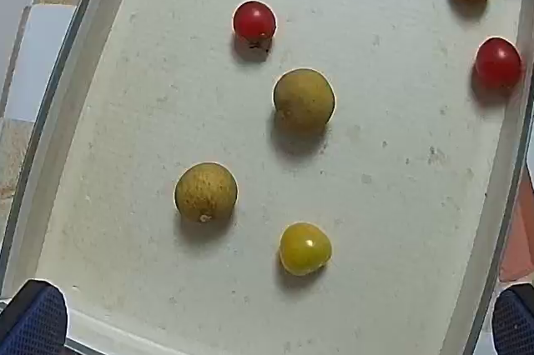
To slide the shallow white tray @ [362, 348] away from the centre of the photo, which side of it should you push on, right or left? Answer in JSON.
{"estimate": "left"}

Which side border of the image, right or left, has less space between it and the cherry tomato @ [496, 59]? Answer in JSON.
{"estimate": "right"}

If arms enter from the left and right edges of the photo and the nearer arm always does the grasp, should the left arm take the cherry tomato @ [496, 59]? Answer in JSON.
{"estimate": "no"}

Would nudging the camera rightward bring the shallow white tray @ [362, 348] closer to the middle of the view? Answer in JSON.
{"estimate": "yes"}

